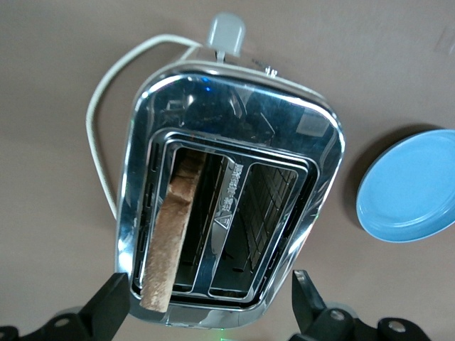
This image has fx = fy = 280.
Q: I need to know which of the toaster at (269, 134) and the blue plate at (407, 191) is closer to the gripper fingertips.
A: That's the toaster.
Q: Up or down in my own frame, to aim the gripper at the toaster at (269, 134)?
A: Shift up.
